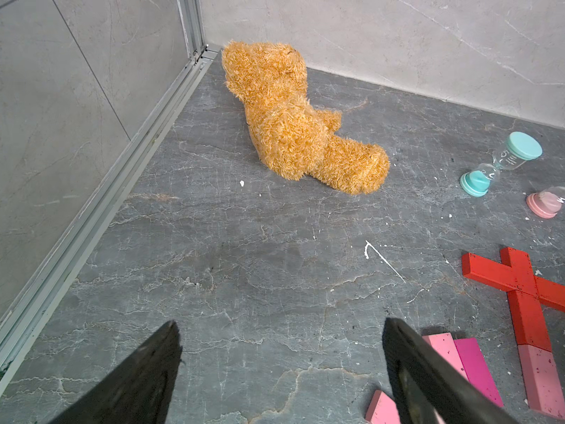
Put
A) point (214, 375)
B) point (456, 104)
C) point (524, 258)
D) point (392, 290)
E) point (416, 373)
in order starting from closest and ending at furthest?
point (416, 373), point (214, 375), point (392, 290), point (524, 258), point (456, 104)

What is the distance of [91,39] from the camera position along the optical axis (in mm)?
312

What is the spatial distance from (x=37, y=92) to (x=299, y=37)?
449 millimetres

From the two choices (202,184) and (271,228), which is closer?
(271,228)

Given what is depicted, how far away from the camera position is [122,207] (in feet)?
1.05

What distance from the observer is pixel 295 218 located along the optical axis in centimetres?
33.9

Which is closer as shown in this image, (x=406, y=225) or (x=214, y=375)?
(x=214, y=375)

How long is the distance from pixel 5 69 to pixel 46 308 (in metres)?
0.24

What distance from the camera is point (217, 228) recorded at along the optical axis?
0.32m

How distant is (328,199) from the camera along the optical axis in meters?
0.36

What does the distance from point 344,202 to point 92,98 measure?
15.48 inches

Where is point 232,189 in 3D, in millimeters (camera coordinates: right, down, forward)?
(-74, -33, 351)

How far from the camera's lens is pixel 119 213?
1.042 feet

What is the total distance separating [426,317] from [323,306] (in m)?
0.13

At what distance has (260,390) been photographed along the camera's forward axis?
0.808 feet

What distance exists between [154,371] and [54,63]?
0.37 meters

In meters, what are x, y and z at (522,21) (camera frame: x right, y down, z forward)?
(0.432, -0.320, 0.409)

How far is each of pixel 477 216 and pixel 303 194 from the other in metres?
0.28

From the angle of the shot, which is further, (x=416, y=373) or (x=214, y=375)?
(x=214, y=375)

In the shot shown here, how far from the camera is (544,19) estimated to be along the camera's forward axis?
15.79 inches

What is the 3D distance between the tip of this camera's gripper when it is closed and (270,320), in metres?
0.19

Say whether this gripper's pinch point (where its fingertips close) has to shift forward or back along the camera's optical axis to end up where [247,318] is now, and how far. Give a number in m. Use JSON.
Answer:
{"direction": "forward", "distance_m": 0.177}

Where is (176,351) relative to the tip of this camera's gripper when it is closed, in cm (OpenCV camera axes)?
(-4.3, 0.4, -0.1)

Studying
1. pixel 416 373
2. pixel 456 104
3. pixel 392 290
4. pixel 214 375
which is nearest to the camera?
pixel 416 373

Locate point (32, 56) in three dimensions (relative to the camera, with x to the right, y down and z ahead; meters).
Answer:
(-0.273, -0.159, 0.253)

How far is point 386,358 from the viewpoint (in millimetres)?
95

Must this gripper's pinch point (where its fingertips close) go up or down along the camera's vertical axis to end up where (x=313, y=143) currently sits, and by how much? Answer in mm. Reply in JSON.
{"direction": "up", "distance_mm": 109}
